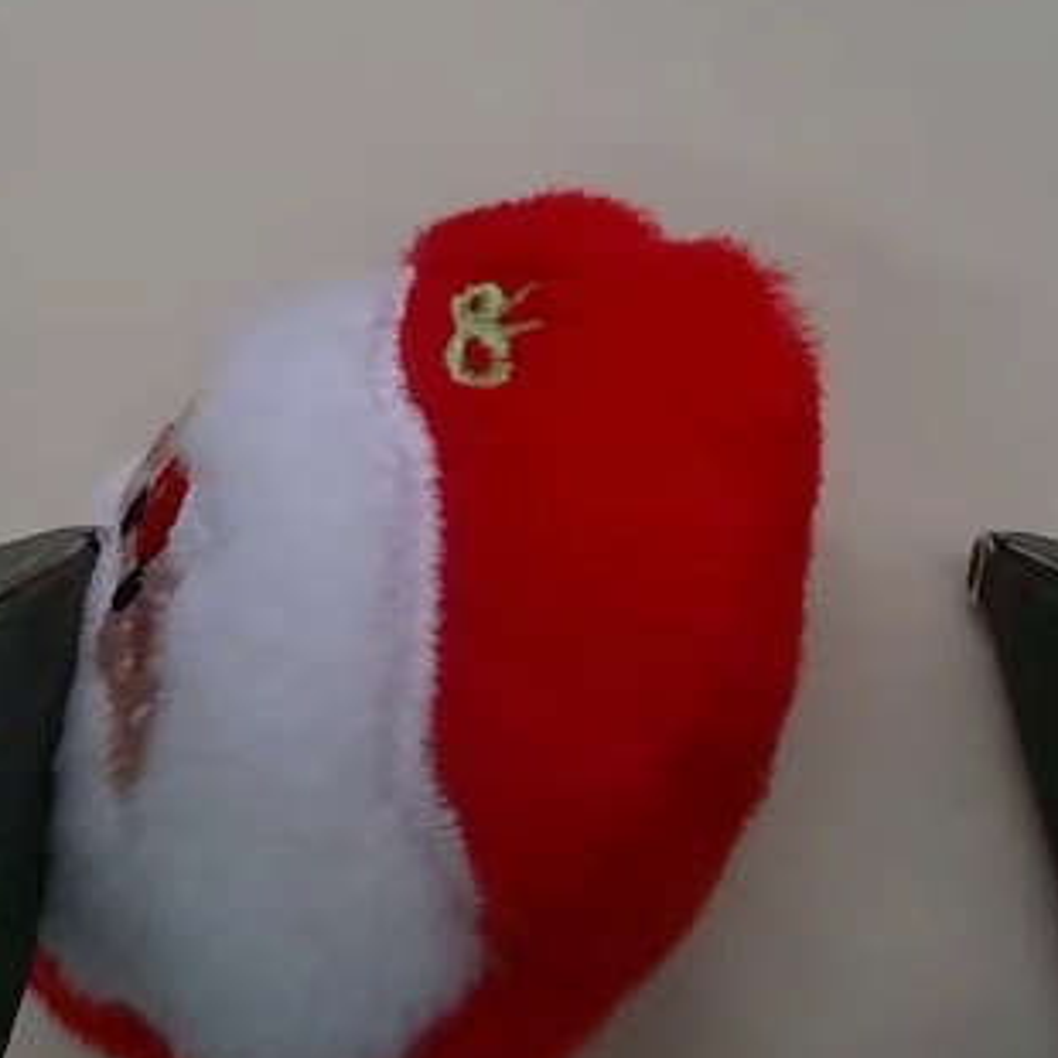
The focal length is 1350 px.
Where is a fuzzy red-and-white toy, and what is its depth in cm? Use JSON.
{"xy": [441, 650], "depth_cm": 7.9}
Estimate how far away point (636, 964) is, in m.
0.080
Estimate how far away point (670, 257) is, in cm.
9.5
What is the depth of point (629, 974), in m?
0.080
